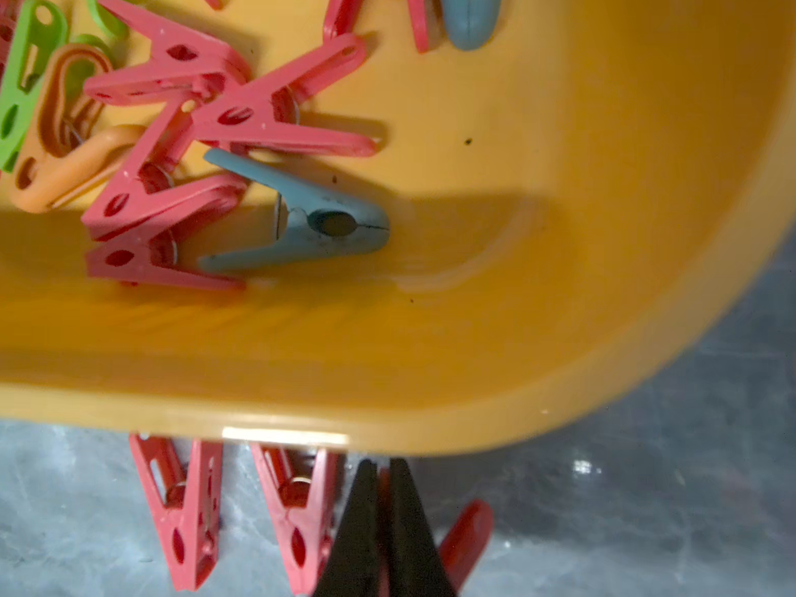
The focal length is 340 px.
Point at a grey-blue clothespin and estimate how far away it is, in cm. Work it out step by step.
Location: (479, 13)
Endpoints: (443, 16), (497, 16)
Size in the image = 497 - 443 = 54 px
Real size ≈ 1.4 cm
Distance = focal length · real size / size in the image = 340 · 1.4 / 54 = 8.8 cm
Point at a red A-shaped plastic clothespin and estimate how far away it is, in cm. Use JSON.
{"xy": [298, 497], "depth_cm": 10.9}
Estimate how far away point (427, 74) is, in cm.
10.0
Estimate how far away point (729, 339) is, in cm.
9.2
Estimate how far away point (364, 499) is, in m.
0.07
